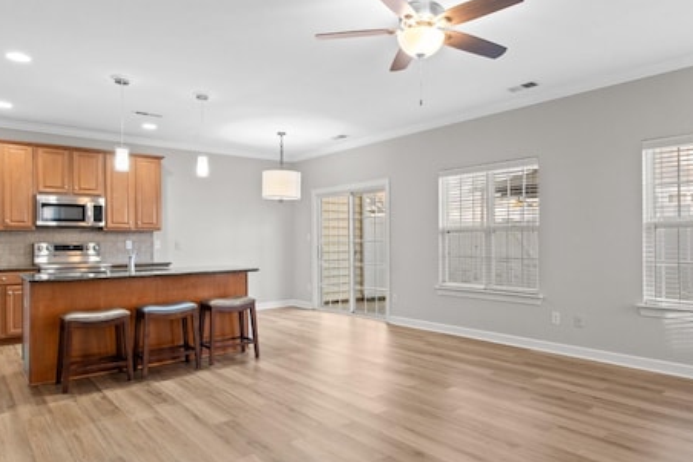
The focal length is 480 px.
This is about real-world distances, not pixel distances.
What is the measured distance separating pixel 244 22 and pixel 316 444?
2883 millimetres

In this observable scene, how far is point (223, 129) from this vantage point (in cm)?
680

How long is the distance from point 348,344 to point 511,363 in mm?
1841

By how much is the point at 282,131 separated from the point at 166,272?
2.88 metres

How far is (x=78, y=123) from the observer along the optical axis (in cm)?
643

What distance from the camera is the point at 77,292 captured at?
4388 mm

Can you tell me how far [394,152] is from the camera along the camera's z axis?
6825 mm

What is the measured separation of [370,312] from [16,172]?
499 centimetres

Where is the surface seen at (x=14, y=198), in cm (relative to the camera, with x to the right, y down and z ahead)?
(-399, -37, 602)

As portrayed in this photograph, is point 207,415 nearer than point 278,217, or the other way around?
point 207,415

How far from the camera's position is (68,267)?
6370 millimetres

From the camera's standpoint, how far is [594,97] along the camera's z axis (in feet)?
15.2

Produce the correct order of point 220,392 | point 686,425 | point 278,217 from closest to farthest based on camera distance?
point 686,425 < point 220,392 < point 278,217

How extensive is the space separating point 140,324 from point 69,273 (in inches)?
31.7

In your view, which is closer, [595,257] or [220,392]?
[220,392]

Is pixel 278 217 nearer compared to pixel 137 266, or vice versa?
pixel 137 266

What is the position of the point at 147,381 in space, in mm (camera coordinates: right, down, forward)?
(-1724, 1318, 4205)

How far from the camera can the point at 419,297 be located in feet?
21.0

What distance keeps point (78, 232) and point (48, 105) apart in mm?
1780

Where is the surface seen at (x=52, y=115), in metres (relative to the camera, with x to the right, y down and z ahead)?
(-3.53, -1.37, 6.05)

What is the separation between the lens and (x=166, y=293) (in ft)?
16.0

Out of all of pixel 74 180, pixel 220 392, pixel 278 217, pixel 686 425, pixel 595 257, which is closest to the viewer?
pixel 686 425

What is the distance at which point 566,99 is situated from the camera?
485 centimetres
